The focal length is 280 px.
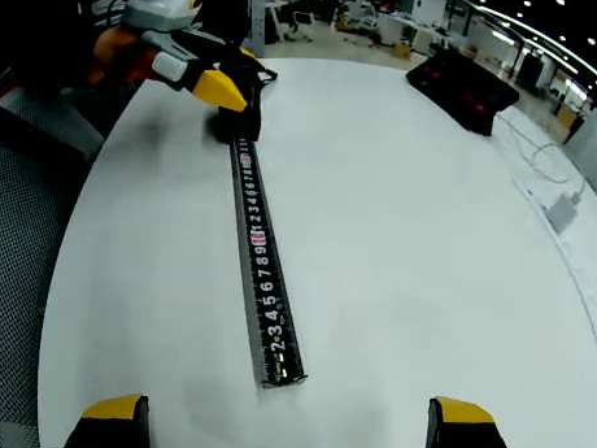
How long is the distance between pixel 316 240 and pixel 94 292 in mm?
177

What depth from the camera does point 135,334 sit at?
0.15 m

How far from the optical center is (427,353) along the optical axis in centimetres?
15.5

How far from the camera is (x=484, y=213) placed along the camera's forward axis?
253 mm

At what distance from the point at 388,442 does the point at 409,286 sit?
110 mm

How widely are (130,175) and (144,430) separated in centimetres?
25.1

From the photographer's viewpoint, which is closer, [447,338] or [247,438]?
[247,438]

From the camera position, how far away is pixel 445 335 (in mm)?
164

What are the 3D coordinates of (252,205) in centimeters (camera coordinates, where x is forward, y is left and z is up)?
(21.1, 3.5, 1.4)

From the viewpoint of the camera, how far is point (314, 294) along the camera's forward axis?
0.18 meters

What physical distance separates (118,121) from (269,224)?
1.085 ft

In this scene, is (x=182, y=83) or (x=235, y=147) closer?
(x=182, y=83)

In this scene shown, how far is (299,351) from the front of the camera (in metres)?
0.14

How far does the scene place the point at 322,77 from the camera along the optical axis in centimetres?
43.5

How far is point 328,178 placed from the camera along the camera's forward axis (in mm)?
253

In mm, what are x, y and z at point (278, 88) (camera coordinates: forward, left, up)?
(388, 29, 209)

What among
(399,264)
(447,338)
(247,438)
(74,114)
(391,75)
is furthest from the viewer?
(391,75)

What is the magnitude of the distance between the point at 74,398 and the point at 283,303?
0.16 metres

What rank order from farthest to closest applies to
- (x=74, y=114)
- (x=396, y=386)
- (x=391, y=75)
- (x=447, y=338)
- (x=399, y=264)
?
(x=391, y=75)
(x=74, y=114)
(x=399, y=264)
(x=447, y=338)
(x=396, y=386)

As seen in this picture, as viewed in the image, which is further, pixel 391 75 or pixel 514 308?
pixel 391 75

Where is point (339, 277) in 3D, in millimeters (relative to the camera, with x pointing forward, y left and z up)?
(188, -29, -37)

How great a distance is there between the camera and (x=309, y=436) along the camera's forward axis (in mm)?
119

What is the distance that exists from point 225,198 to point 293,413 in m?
0.17
